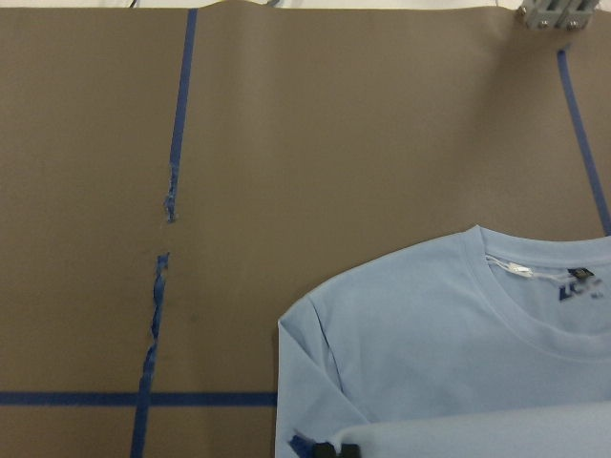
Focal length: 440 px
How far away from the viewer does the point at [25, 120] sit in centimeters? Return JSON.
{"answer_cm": 41.9}

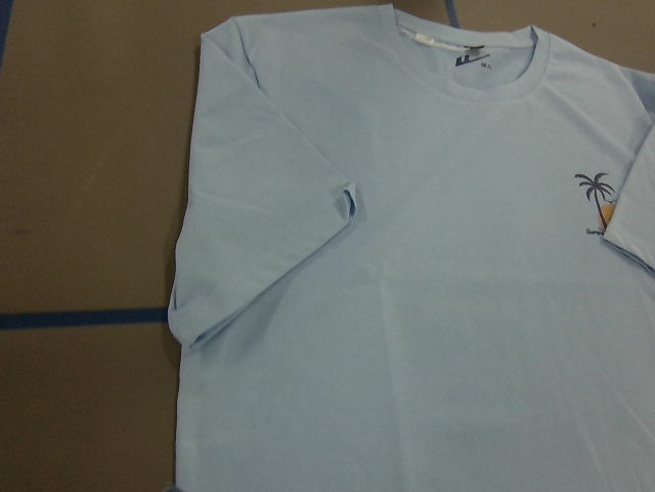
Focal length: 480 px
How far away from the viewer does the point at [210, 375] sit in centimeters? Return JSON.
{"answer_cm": 29.2}

